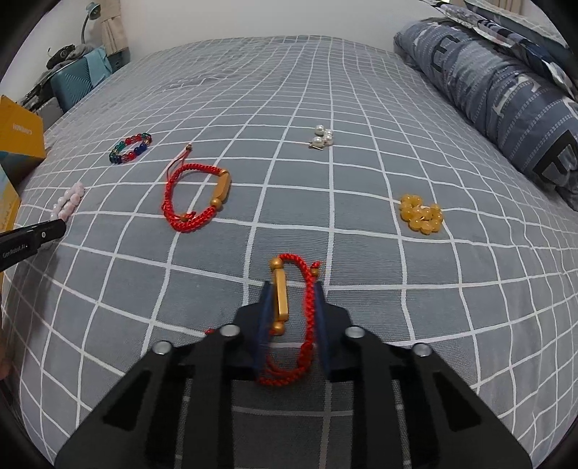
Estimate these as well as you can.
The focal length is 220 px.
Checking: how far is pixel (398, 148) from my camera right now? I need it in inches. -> 8.7 in
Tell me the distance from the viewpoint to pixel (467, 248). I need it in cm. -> 13.9 cm
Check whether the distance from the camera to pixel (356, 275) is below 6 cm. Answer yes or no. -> No
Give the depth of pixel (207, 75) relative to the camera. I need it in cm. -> 43.9 cm
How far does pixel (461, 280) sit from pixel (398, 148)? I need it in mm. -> 162 mm
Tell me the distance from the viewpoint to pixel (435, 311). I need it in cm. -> 11.1 cm
